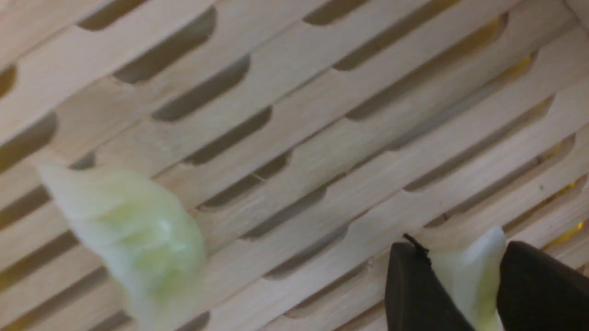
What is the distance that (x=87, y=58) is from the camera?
0.347 feet

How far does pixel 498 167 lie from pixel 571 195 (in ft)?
0.094

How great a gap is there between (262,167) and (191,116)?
0.024 m

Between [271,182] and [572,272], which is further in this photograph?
[271,182]

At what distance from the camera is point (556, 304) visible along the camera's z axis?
9.2cm

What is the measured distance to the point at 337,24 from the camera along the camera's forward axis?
0.365 ft

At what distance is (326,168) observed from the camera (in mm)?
118

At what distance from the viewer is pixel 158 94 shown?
10.9cm

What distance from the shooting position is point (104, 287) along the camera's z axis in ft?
0.393

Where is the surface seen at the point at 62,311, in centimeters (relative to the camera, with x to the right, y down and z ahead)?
(-6.6, 4.0, 11.9)

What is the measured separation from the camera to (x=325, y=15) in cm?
11.1

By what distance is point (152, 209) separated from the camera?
0.103 m

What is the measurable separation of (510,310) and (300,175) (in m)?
0.066

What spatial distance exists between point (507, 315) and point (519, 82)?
65mm

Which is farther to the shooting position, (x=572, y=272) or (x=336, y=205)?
(x=336, y=205)

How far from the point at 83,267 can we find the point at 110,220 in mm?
30

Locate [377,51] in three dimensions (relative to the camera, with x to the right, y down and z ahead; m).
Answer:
(0.022, -0.033, 0.115)

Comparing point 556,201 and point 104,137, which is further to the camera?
point 556,201

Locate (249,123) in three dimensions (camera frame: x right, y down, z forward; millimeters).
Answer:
(-13, -13, 116)

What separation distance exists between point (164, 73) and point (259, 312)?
74 mm

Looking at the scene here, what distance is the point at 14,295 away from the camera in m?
0.116
